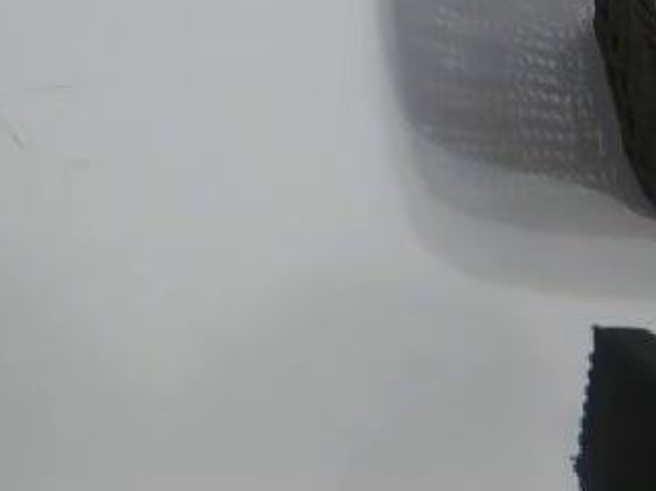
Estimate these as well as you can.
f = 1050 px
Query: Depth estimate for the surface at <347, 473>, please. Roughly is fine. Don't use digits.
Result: thirty-seven centimetres
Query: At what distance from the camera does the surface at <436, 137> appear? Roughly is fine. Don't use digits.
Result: forty-six centimetres
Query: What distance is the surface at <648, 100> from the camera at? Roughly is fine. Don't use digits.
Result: forty-one centimetres
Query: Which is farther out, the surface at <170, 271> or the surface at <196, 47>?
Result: the surface at <196, 47>
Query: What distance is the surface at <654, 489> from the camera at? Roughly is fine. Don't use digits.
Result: eleven centimetres
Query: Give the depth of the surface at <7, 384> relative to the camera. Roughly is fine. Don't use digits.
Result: thirty-seven centimetres
